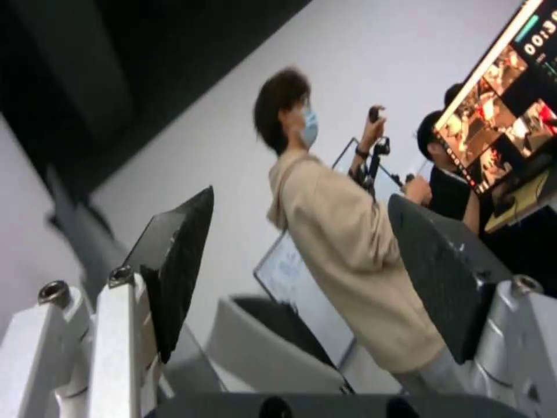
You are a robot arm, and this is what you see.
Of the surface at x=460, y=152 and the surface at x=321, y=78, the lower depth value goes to the surface at x=460, y=152.
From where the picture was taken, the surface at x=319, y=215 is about 0.9 m away.
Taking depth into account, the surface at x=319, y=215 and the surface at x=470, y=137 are 1.0 m apart.
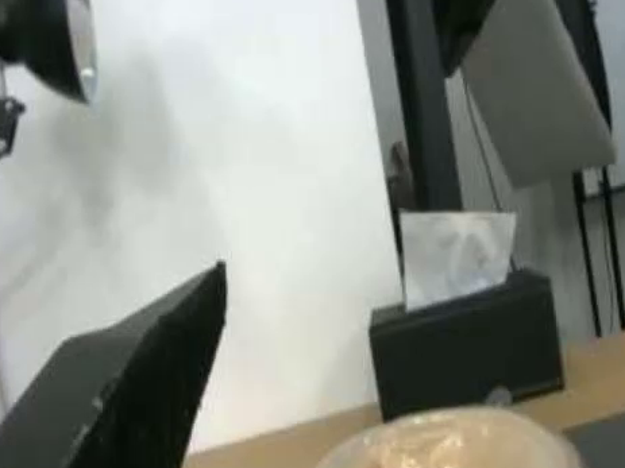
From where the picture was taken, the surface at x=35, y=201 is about 0.9 m away.
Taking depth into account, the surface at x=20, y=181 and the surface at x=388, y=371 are 0.5 m apart.
